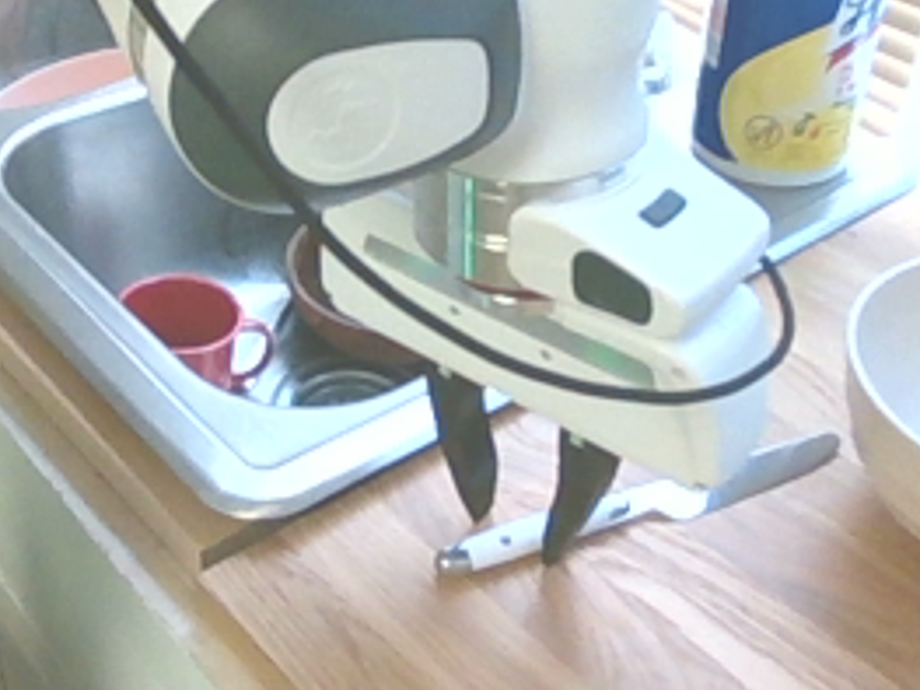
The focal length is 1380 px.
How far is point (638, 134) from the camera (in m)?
0.474
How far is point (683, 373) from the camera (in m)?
0.473
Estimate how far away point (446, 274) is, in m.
0.553
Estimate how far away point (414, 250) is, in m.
0.560
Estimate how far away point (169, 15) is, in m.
0.411
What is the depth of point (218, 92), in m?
0.399
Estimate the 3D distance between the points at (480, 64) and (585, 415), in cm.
17.3
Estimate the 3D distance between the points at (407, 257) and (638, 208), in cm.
11.7
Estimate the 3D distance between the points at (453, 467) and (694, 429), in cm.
16.0
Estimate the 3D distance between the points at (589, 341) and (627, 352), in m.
0.017
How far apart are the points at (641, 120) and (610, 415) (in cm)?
11.5
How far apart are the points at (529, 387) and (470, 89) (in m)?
0.167
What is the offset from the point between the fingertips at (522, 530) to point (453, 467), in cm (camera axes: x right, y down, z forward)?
-3.2, -2.9, -0.5
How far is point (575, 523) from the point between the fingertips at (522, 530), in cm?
5.2
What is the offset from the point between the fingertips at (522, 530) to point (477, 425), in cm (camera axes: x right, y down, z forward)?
-2.3, -5.0, -2.1
